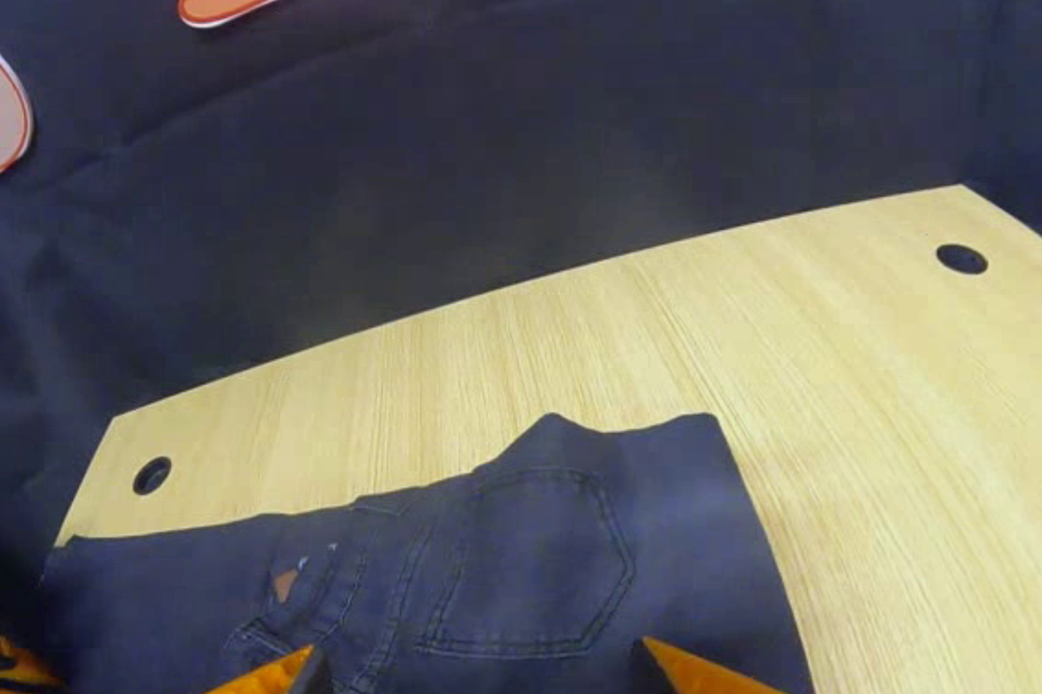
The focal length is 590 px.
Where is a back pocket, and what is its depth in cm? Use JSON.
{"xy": [525, 575], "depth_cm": 28.3}
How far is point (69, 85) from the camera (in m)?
0.374
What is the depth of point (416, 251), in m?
0.546
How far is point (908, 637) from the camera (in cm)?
21.9
